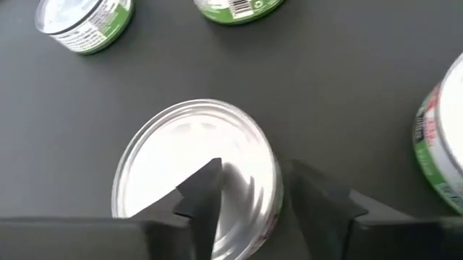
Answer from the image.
What sign is the white-topped can seen at (438, 133)'s horizontal offset from centre if rightward counts as positive, negative or positive? positive
A person stands in front of the camera, facing it. Which of their hands, left or right, is nearer to the white-topped can seen at (438, 133)? left
